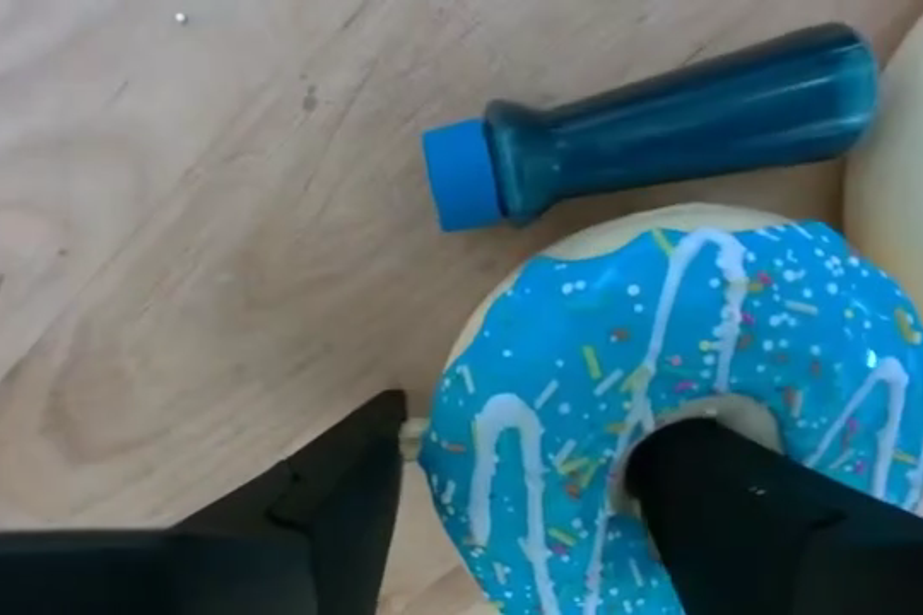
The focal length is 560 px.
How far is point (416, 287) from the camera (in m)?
0.105
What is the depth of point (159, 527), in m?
0.122
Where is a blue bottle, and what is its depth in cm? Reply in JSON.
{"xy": [662, 128], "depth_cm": 8.3}
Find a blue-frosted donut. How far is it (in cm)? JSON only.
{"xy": [679, 342], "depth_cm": 7.6}
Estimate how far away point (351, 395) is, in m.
0.112
